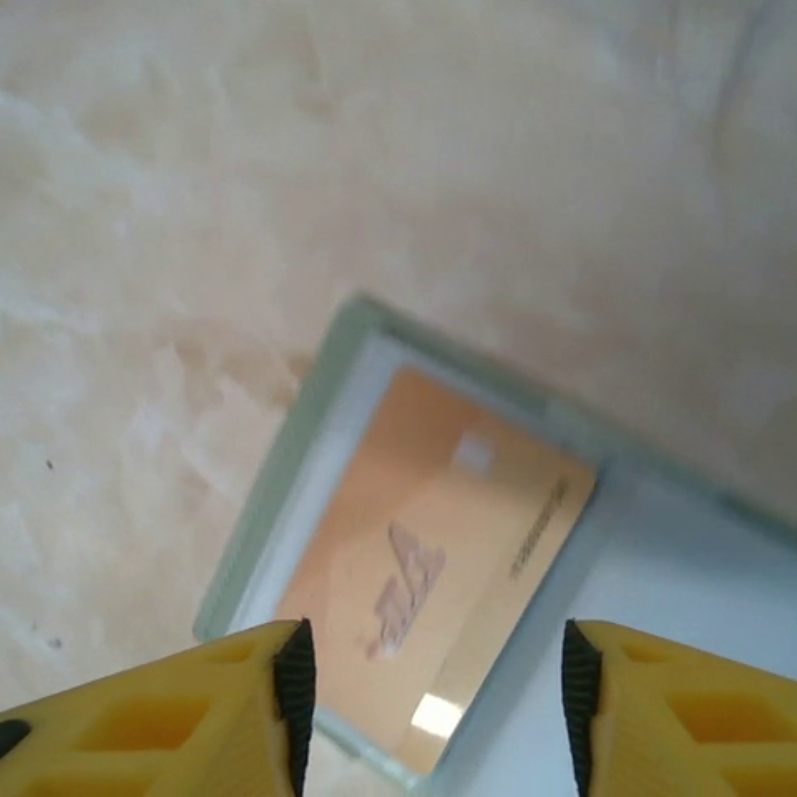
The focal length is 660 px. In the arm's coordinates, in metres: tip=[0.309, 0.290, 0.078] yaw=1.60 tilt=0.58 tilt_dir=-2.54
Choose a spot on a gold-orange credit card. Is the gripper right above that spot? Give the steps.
Gold-orange credit card: at (455, 507)
Going straight down, the gripper lands at: (523, 566)
Error right in the image ≈ -0.017 m
Error up in the image ≈ 0.012 m
Image right, in the arm's axes = (cos(yaw), sin(yaw)) = (cos(1.60), sin(1.60)) = (-0.029, 1.000)
Image up, in the arm's axes = (-sin(yaw), cos(yaw)) = (-1.000, -0.029)
Move = error right × image right + error up × image up = -0.017 × (-0.029, 1.000) + 0.012 × (-1.000, -0.029) = (-0.012, -0.017) m
New position = tip + move = (0.309, 0.290) + (-0.012, -0.017) = (0.297, 0.273) m
Length of the move = √((-0.012)² + (-0.017)²) = 0.021 m
Lined up (within 0.02 m)? 0.021 ≥ 0.02, so no
